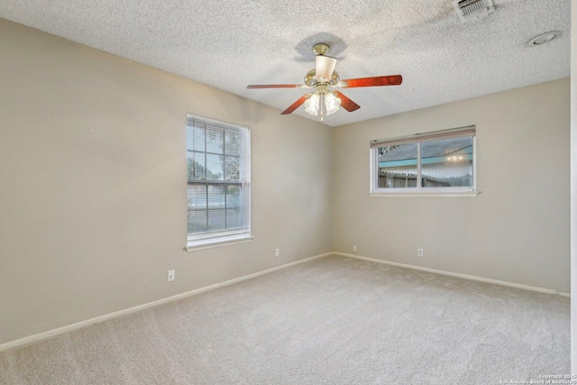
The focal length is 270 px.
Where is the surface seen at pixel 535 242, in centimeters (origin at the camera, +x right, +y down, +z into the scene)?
(292, 60, 323)

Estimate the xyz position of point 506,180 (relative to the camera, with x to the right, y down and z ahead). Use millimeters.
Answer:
(2713, -146, 3416)

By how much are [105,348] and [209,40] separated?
2.57 meters

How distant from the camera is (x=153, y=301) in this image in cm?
282

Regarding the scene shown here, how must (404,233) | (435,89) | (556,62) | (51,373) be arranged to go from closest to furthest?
(51,373)
(556,62)
(435,89)
(404,233)

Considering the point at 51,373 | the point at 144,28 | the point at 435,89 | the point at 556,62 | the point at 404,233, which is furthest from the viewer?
the point at 404,233

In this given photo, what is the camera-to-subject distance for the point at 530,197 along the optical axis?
10.7 feet

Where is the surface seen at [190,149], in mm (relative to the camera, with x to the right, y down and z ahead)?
(-1135, -502, 3180)

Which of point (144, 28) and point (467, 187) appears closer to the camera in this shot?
point (144, 28)

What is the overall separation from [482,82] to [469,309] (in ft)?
8.21

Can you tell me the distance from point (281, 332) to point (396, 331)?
97 cm

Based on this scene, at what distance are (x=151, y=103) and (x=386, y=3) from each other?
232cm

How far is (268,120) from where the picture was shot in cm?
399

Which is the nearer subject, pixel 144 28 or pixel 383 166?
pixel 144 28

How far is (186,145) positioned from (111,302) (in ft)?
5.65

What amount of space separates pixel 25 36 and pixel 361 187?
14.3ft

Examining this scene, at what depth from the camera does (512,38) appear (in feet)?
7.41

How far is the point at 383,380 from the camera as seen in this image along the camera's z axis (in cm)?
172

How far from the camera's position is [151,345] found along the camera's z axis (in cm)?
209

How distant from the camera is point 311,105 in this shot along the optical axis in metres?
2.46

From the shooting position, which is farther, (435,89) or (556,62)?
(435,89)

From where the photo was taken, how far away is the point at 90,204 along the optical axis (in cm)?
244

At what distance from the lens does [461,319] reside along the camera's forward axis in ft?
8.25
